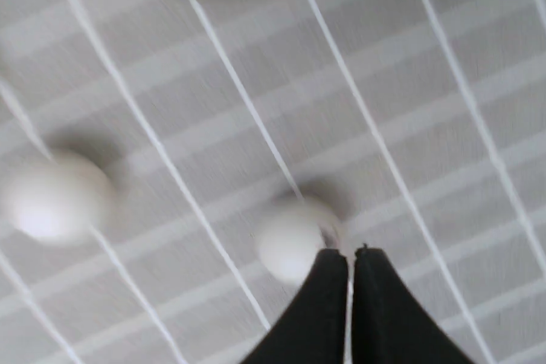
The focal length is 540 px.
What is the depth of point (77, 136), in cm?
24.9
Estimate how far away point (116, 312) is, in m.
0.271
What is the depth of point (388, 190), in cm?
26.4
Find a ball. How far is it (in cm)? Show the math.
Pixel: (59, 195)
Opposite edges: (25, 166), (91, 232)
Size in pixels = sqrt((91 - 25)^2 + (232 - 166)^2) = 93 px
Actual size ≈ 3.8 cm
Distance = focal length * actual size / size in pixels = 540 * 3.8 / 93 = 22.1 cm
